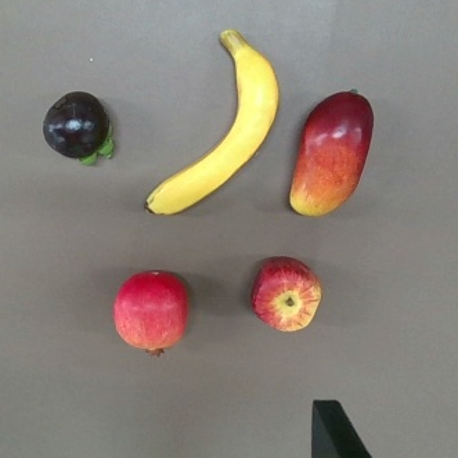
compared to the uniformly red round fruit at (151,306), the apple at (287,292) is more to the right in this shot.
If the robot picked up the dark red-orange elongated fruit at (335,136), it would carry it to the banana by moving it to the left in the frame.
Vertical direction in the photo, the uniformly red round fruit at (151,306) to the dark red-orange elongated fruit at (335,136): up.
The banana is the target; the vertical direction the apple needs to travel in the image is up.
